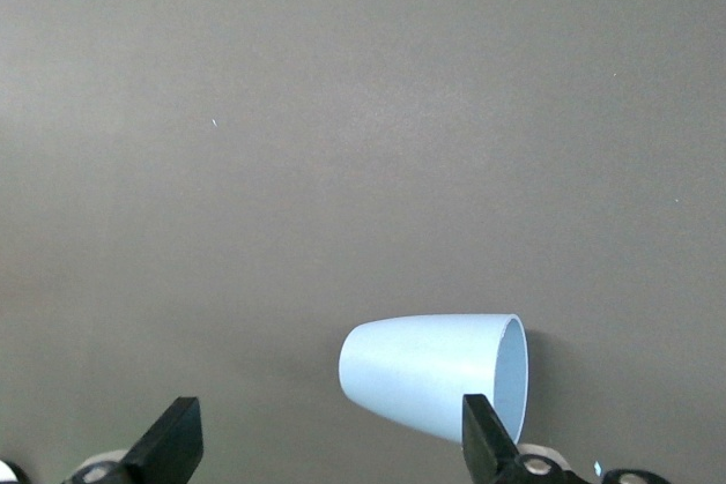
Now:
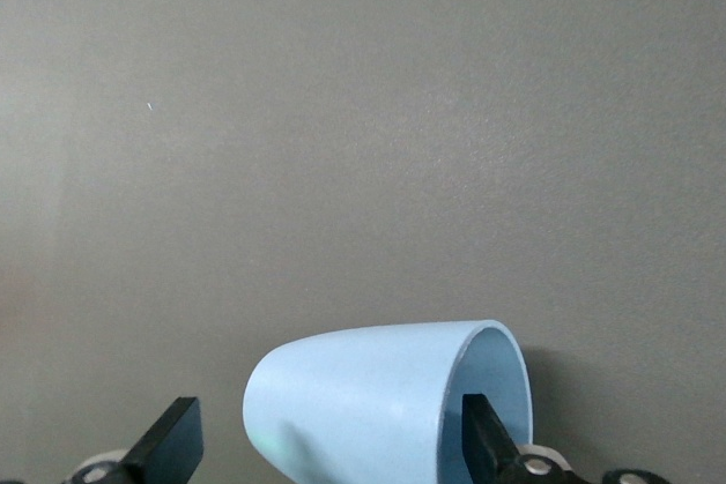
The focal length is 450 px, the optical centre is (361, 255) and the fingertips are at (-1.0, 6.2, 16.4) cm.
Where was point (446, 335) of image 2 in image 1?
[484, 326]
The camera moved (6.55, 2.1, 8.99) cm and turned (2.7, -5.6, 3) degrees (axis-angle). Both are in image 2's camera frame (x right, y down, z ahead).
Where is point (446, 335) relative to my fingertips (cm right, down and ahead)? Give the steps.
In image 1: (484, 326)
Lens distortion: small
Without the rotation = (484, 326) rotated by (-2.7, 5.6, -3) degrees = (538, 343)
Shift in x = 538 − 446 = 92 px
Pixels from centre = 538 − 361 = 177 px
Depth = (focal length × move right − pixels from centre × move ahead) / shift = (450 × 6.55 − 177 × 8.99) / 92 = (2947.5 − 1591.23) / 92 = 1356.27 / 92 = 14.7 cm
Right of the camera = (x − centre x) × depth / focal length = (446 − 361) × 14.7 / 450 = 2.8 cm
Down from the camera = (y − centre y) × depth / focal length = (335 − 255) × 14.7 / 450 = 2.6 cm
From the fingertips = (right, down, depth) − fingertips = (2.8, 2.6, 14.7) − (-1.0, 6.2, 16.4) = (3.8, -3.6, -1.7) cm
Between the fingers? no
